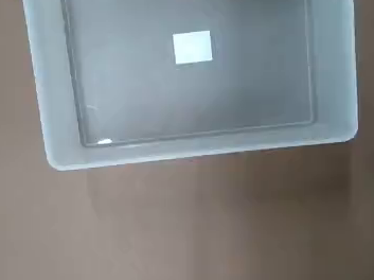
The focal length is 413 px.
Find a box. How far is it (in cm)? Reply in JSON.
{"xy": [187, 44], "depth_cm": 50.9}
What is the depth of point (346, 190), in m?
0.533
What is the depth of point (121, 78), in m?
0.517
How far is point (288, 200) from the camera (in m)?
0.537
